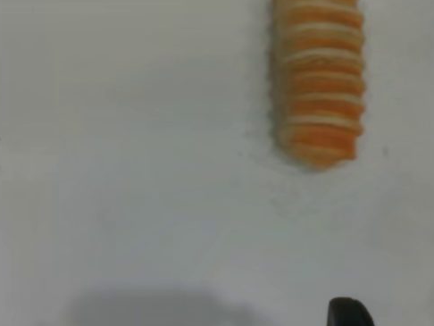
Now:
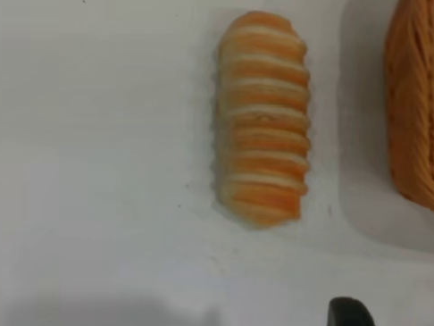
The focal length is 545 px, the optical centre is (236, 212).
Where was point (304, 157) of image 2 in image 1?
[359, 98]
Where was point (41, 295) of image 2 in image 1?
[119, 235]
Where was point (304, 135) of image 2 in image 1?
[359, 76]
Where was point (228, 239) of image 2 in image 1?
[287, 182]
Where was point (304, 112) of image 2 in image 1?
[358, 54]
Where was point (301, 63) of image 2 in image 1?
[355, 6]
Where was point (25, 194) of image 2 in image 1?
[100, 144]
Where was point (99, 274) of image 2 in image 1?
[170, 216]
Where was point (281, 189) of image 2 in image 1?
[338, 129]
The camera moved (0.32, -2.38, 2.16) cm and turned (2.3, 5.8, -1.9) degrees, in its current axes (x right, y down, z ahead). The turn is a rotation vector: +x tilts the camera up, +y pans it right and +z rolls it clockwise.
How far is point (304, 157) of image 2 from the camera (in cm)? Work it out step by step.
Match in image 1: (359, 98)
Lens distortion: small
Corrected for the turn = (359, 98) rotated by (-2.3, -5.8, 1.9) degrees = (305, 126)
Parallax in y = 126 - 157 = -31 px
Pixels from centre = 126 - 212 = -86 px
Depth = (focal length * move down - pixels from centre * move ahead) / parallax = (545 * (-2.38) - (-86) * 2.16) / (-31) = (-1297.1 - (-185.76)) / (-31) = -1111.34 / (-31) = 35.8 cm
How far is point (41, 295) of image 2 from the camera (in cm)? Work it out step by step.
Match in image 1: (119, 235)
Lens distortion: small
Corrected for the turn = (119, 235) rotated by (-2.3, -5.8, 1.9) degrees = (58, 253)
Parallax in y = 253 - 295 = -42 px
Pixels from centre = 253 - 212 = 41 px
Depth = (focal length * move down - pixels from centre * move ahead) / parallax = (545 * (-2.38) - 41 * 2.16) / (-42) = (-1297.1 - 88.56) / (-42) = -1385.66 / (-42) = 33.0 cm
